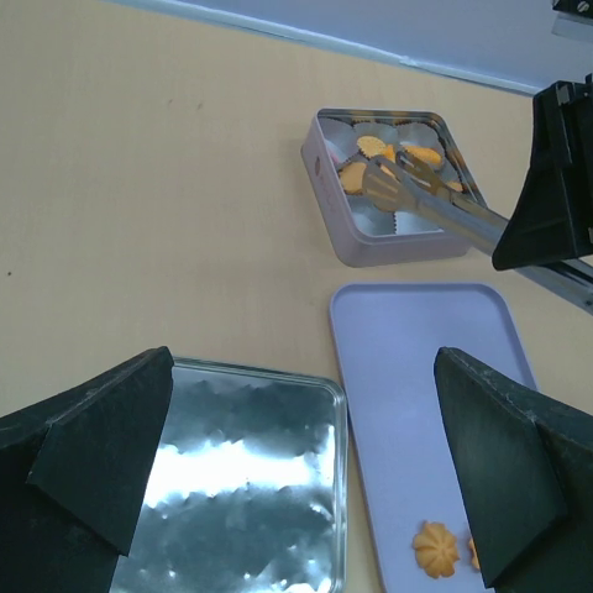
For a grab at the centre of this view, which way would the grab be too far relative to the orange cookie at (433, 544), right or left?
left

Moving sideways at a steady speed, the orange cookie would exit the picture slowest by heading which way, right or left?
left

